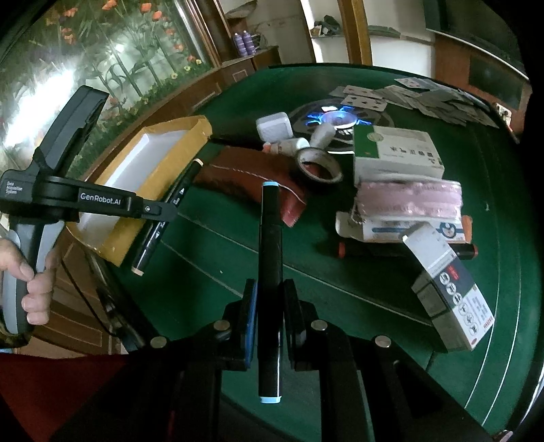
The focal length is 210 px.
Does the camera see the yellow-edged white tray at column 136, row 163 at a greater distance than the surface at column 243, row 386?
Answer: yep
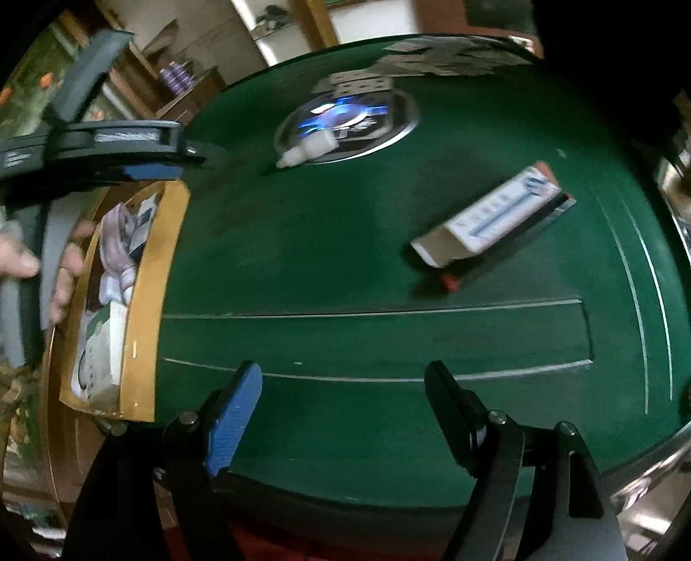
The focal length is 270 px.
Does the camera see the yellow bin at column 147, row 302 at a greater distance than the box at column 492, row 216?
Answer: yep
